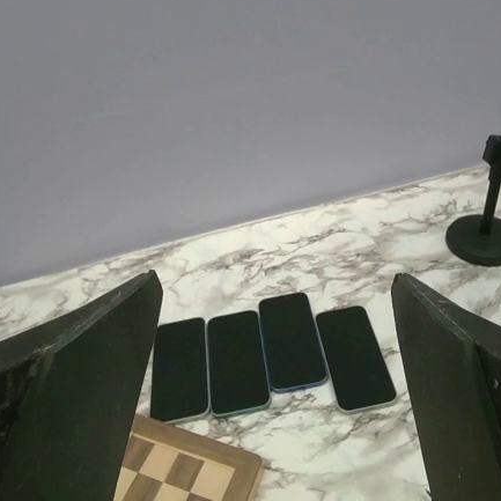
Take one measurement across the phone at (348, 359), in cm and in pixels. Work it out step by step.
Real span ~ 6.8 cm
Opposite edges: (327, 366), (380, 351)
Apparent span = sqrt((380 - 327)**2 + (366 - 351)**2) = 55 px
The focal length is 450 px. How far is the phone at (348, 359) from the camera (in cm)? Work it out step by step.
Depth = focal length * real span / apparent span = 450 * 6.8 / 55 = 55.6 cm
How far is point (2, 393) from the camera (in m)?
0.07
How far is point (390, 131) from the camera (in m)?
0.79
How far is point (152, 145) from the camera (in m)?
0.68
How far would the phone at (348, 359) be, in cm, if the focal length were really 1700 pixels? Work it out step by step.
Depth = focal length * real span / apparent span = 1700 * 6.8 / 55 = 210.2 cm
